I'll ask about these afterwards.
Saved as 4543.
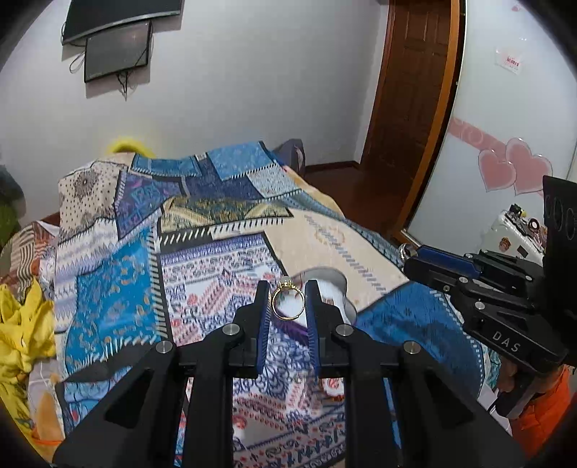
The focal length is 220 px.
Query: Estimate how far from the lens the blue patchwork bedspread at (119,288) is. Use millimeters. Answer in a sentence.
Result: The range from the camera to the blue patchwork bedspread at (119,288) is 221 millimeters.
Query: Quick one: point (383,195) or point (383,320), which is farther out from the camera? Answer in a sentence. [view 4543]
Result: Of point (383,320) and point (383,195), the camera is farther from point (383,195).
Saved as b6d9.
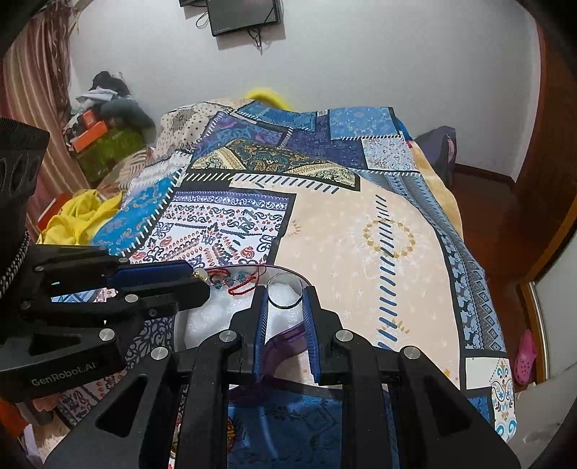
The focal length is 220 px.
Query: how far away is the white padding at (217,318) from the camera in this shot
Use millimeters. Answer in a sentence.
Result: Looking through the camera, the white padding at (217,318) is about 147 millimeters away.
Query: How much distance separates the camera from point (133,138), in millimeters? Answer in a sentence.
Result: From where the picture was taken, point (133,138) is about 1318 millimeters away.
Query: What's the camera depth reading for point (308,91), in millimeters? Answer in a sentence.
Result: Point (308,91) appears at a camera distance of 1108 millimeters.
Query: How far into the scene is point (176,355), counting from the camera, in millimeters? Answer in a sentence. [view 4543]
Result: The range from the camera to point (176,355) is 63 millimeters.
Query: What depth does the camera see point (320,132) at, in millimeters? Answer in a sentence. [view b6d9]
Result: The camera depth at point (320,132) is 581 millimeters.
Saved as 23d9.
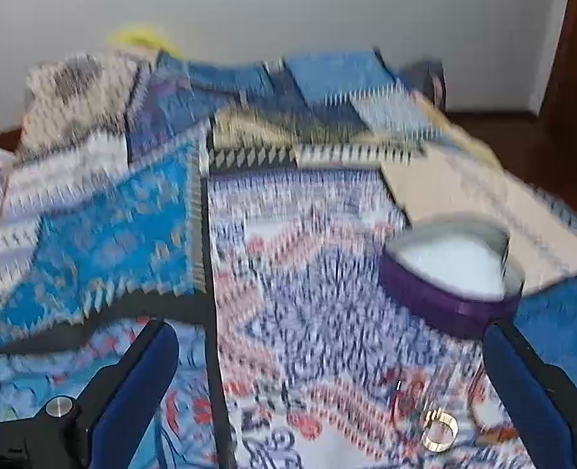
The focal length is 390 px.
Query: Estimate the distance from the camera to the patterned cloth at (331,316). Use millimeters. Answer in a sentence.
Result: The camera is separated from the patterned cloth at (331,316) by 250 millimeters.
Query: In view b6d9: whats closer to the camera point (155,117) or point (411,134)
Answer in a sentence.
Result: Looking at point (155,117) and point (411,134), the camera sits closer to point (411,134).
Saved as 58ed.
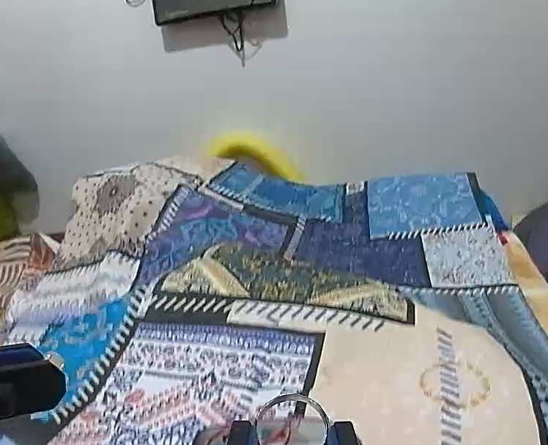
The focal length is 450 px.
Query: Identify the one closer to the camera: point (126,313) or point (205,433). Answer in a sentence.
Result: Of the two, point (126,313) and point (205,433), the one nearest the camera is point (205,433).
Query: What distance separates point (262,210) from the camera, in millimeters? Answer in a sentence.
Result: Relative to the camera, point (262,210) sits at a depth of 806 millimeters.
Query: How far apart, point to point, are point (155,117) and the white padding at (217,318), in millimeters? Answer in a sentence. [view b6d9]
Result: A string stretched from point (155,117) to the white padding at (217,318) would measure 1790 millimeters.
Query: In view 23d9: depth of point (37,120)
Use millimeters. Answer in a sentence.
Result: Point (37,120) is at a depth of 534 millimeters.
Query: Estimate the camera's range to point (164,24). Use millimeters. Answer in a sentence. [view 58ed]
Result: Looking through the camera, point (164,24) is about 1360 millimeters away.
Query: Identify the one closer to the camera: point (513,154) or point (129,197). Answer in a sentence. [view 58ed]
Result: Looking at point (513,154) and point (129,197), the camera sits closer to point (129,197).
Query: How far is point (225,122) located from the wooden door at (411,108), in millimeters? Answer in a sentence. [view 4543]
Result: Between point (225,122) and the wooden door at (411,108), the distance is 1484 millimeters.
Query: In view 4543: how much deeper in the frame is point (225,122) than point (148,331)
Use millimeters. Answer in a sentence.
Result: The depth of point (225,122) exceeds that of point (148,331) by 1088 millimeters.
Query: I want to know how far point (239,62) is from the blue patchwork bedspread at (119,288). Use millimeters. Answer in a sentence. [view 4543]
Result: The vector from point (239,62) to the blue patchwork bedspread at (119,288) has a length of 1412 millimeters.
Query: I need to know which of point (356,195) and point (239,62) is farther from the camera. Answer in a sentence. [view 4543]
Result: Of point (356,195) and point (239,62), the camera is farther from point (356,195).
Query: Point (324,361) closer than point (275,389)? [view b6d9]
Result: Yes.
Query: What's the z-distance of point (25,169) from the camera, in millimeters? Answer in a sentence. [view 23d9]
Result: Point (25,169) lies at roughly 494 millimeters from the camera.
